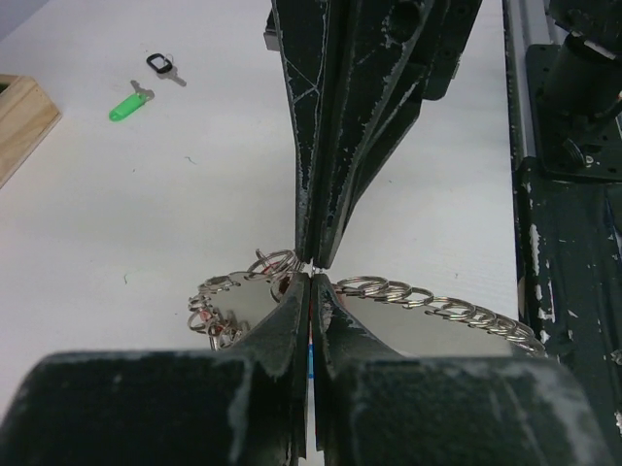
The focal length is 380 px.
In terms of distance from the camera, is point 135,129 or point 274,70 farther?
point 274,70

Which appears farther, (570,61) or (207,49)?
(207,49)

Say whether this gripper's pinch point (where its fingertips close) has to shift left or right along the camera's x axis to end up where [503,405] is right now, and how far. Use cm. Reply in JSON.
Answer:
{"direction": "right", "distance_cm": 1.8}

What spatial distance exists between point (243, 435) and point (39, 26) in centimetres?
75.0

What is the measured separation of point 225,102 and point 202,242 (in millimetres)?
188

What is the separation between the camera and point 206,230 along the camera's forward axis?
0.334 m

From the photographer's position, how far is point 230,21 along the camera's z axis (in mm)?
532

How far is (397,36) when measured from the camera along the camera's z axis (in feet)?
0.316

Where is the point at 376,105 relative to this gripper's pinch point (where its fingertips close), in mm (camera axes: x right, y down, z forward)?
(19, -54, -44)

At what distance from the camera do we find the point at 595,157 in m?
0.330

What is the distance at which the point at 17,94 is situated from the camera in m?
0.387

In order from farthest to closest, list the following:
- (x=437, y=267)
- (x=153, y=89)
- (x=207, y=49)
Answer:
(x=207, y=49), (x=153, y=89), (x=437, y=267)

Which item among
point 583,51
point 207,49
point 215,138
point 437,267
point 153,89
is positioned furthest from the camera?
point 207,49

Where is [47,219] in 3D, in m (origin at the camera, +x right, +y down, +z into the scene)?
(-0.255, -0.012, 0.355)

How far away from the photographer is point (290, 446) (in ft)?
0.208

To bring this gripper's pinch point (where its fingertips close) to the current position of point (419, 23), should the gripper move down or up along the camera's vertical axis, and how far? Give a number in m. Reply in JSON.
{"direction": "up", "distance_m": 0.072}

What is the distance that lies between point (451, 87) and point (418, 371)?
0.442 m

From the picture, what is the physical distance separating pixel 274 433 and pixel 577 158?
0.375 meters

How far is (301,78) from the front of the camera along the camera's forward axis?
10.7cm

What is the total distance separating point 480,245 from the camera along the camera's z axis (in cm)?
30.4

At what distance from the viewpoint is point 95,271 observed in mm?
319

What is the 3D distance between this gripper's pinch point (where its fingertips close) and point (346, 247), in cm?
16.6

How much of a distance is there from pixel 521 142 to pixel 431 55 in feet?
0.940

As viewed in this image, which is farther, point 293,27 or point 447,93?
point 447,93

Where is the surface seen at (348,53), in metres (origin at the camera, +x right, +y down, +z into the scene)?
(0.008, -0.048, 0.101)

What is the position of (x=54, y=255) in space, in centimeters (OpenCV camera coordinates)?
(-23.1, 2.1, 33.2)

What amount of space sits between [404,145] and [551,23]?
0.289 m
